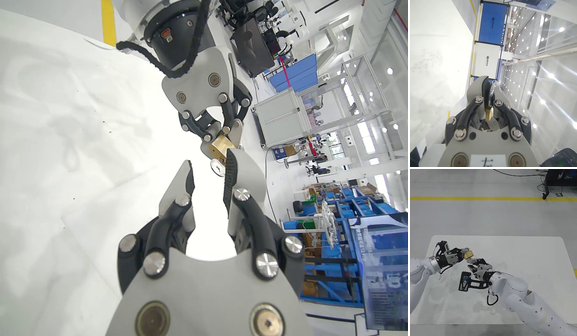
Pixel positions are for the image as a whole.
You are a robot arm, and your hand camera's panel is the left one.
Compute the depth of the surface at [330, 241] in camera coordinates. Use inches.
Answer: Estimated at 88.8 inches.
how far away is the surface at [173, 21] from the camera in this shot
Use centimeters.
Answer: Around 12.8 centimeters.
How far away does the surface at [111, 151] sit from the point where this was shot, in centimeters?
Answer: It's roughly 29.3 centimeters from the lens.
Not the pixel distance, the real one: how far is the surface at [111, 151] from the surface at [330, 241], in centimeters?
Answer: Roughly 315.4 centimeters in a straight line.
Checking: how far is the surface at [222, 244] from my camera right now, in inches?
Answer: The camera is 18.3 inches from the surface at [222, 244].
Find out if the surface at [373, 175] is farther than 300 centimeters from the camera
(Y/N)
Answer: Y.
